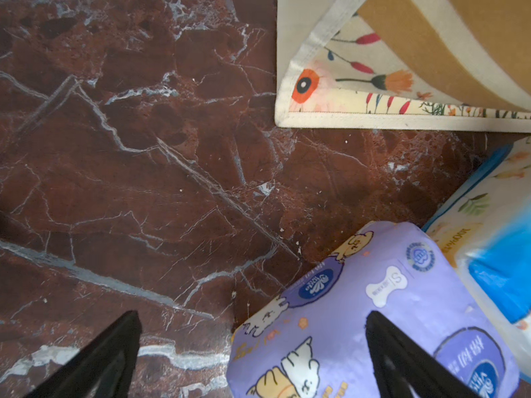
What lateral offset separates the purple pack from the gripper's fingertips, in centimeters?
right 2.2

